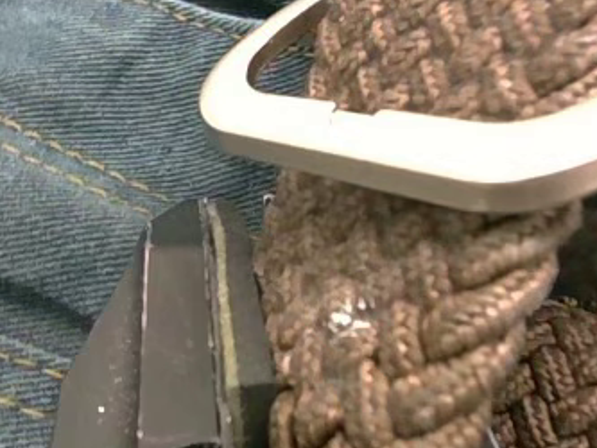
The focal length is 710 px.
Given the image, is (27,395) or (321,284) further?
(27,395)

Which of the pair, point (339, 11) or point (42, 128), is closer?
point (339, 11)

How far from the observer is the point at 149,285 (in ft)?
0.223

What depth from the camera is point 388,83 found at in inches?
2.40

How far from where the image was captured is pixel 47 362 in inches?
3.69

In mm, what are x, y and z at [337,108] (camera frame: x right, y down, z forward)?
(3, -10, 64)

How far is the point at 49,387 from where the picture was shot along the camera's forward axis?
0.093 metres

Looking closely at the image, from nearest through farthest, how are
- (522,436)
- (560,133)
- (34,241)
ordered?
(560,133)
(522,436)
(34,241)

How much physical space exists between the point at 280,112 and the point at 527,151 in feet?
0.070

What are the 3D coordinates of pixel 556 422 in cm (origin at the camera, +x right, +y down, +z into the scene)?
(2.6, 2.0, 7.6)

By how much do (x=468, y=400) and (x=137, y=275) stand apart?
0.034 metres

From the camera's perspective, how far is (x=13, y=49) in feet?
0.376

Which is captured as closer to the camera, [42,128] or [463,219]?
[463,219]

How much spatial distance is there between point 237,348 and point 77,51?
0.074 m

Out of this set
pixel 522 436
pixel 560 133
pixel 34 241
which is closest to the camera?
pixel 560 133

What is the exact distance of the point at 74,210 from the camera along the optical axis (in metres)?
0.101

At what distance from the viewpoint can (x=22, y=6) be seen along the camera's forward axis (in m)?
0.121

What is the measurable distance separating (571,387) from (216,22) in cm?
7.7

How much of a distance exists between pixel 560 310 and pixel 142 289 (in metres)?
0.047

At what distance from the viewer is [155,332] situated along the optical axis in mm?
63

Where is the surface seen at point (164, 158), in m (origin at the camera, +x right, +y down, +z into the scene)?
(-0.021, -0.010, 0.109)

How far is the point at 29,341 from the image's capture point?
3.71 inches
